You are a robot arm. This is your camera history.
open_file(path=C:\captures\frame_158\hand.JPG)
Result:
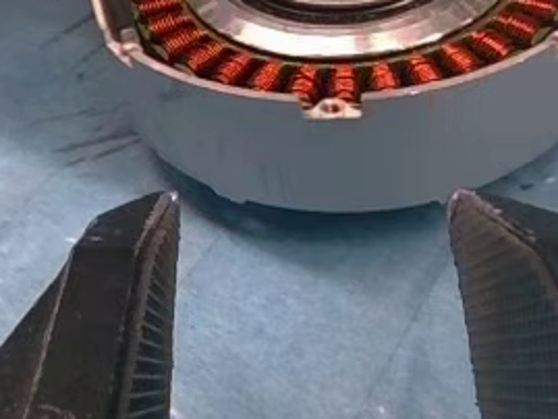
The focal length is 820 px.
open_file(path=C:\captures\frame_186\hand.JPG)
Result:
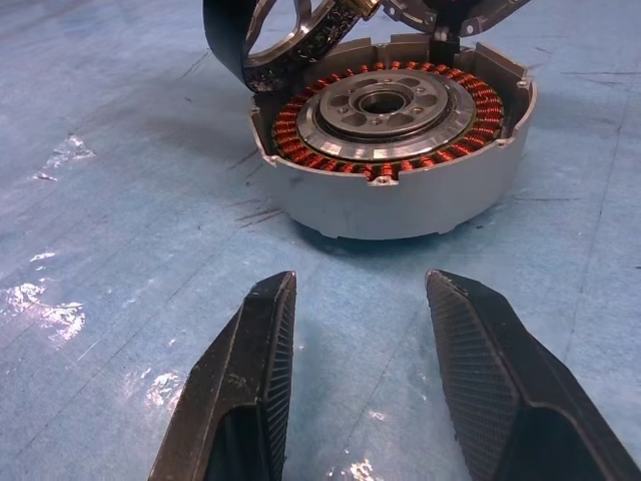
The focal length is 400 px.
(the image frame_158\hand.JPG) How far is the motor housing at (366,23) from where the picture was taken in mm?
130 millimeters.

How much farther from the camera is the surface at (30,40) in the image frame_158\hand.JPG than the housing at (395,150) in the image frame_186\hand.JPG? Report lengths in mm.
62 millimeters.

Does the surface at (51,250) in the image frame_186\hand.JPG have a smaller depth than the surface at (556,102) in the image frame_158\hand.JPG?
No.

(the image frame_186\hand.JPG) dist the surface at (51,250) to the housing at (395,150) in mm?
139 millimeters.

